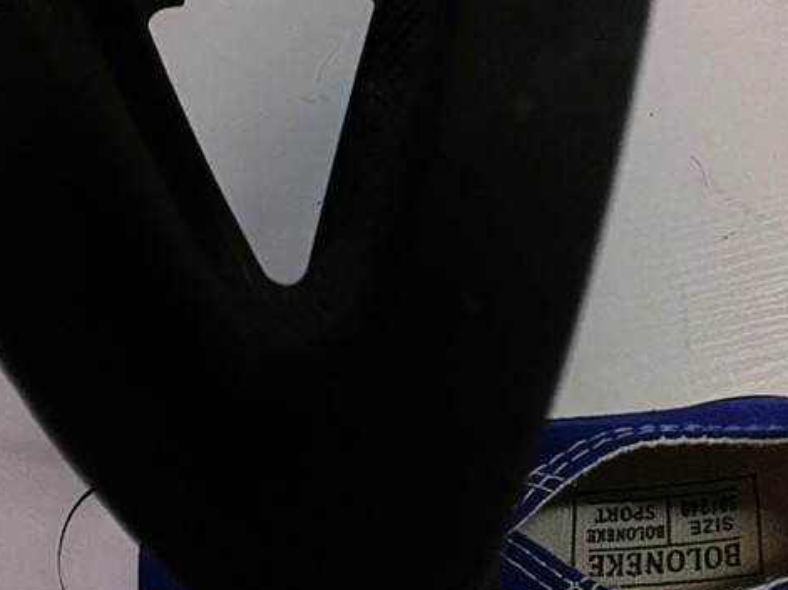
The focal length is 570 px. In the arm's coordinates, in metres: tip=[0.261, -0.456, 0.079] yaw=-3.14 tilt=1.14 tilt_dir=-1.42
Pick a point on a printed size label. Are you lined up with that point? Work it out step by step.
Printed size label: at (683, 532)
Going straight down, the gripper lands at: (510, 552)
Offset right in the image ≈ 0.049 m
Offset up in the image ≈ -0.003 m
Image right, in the arm's axes = (cos(yaw), sin(yaw)) = (cos(-3.14), sin(-3.14)) = (-1.000, -0.002)
Image up, in the arm's axes = (-sin(yaw), cos(yaw)) = (0.002, -1.000)
Move = offset right · image right + offset up · image up = 0.049 · (-1.000, -0.002) + (-0.003) · (0.002, -1.000) = (-0.049, 0.003) m
Goal = tip + move = (0.261, -0.456) + (-0.049, 0.003) = (0.212, -0.453) m
Distance to move = √((-0.049)² + 0.003²) = 0.049 m
Lined up (within 0.02 m)? 0.049 ≥ 0.02, so no
